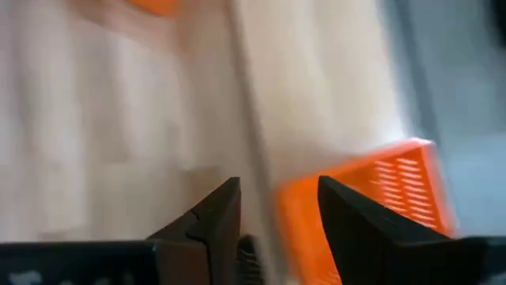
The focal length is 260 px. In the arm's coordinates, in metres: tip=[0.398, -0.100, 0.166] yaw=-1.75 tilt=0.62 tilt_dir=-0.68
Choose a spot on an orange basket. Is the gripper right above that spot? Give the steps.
Orange basket: at (370, 179)
Where the gripper would land: (216, 187)
Offset right in the image ≈ 0.164 m
Offset up in the image ≈ 0.009 m
Image right, in the arm's axes = (cos(yaw), sin(yaw)) = (cos(-1.75), sin(-1.75)) = (-0.178, -0.984)
Image up, in the arm's axes = (-sin(yaw), cos(yaw)) = (0.984, -0.178)
Move = offset right * image right + offset up * image up = 0.164 * (-0.178, -0.984) + 0.009 * (0.984, -0.178) = (-0.020, -0.163) m
New position = tip + move = (0.398, -0.100) + (-0.020, -0.163) = (0.378, -0.263) m
Distance to move = sqrt((-0.020)^2 + (-0.163)^2) = 0.164 m
Lined up (within 0.02 m)? 0.164 >= 0.02, so no
